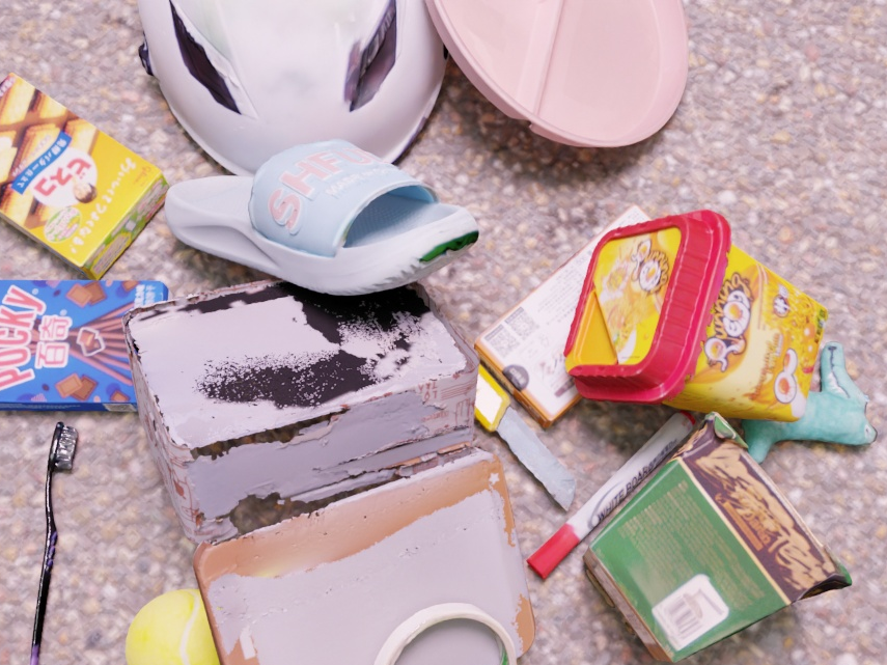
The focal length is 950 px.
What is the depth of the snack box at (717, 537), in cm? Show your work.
Edges: (708, 415), (846, 587)
Actual span ≈ 12.9 cm
Span in pixels = √((846 − 708)² + (587 − 415)²) = 221 px
Distance = focal length × actual span / span in pixels = 950 × 12.9 / 221 = 55.5 cm
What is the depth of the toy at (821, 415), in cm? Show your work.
Edges: (741, 426), (868, 397)
Actual span ≈ 8.6 cm
Span in pixels = √((868 − 741)² + (426 − 397)²) = 130 px
Distance = focal length × actual span / span in pixels = 950 × 8.6 / 130 = 62.8 cm
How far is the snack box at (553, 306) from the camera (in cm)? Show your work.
Edges: (481, 361), (649, 217)
Actual span ≈ 14.9 cm
Span in pixels = √((649 − 481)² + (361 − 217)²) = 221 px
Distance = focal length × actual span / span in pixels = 950 × 14.9 / 221 = 64.0 cm
